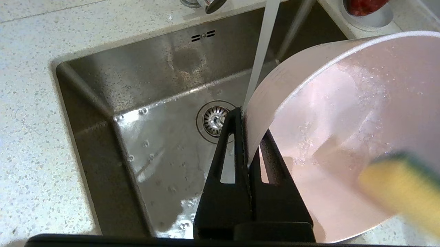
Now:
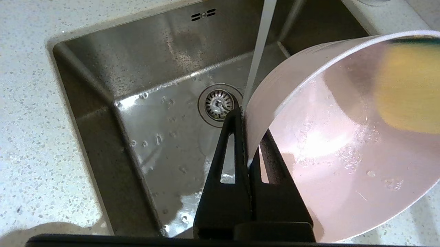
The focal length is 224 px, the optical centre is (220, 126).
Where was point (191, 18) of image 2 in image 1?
[191, 39]
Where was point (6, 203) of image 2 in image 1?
[2, 224]
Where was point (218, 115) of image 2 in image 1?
[216, 131]
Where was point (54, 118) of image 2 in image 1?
[54, 138]
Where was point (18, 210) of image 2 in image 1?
[13, 231]
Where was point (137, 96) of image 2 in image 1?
[137, 111]
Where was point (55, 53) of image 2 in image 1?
[58, 72]
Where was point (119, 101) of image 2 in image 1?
[119, 116]
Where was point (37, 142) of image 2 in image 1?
[36, 162]
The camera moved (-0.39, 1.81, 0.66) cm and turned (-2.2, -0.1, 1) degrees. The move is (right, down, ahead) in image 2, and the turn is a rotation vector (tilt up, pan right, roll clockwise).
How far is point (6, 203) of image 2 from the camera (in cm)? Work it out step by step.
Match in image 1: (2, 224)
Lens distortion: small
Without the rotation = (2, 224) rotated by (2.2, 0.1, -1) degrees = (8, 217)
Shift in y = 217 - 203 = 14 px
Pixels from centre = 217 - 126 = 91 px
Depth = (focal length * move down - pixels from centre * move ahead) / shift = (224 * 1.81 - 91 * 0.66) / 14 = (405.44 - 60.06) / 14 = 345.38 / 14 = 24.7 cm
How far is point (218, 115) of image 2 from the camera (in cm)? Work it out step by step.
Match in image 1: (216, 131)
Lens distortion: small
Without the rotation = (216, 131) rotated by (2.2, 0.1, -1) degrees = (216, 122)
Shift in y = 122 - 115 = 7 px, too small to triangulate
Depth ≈ 54.7 cm
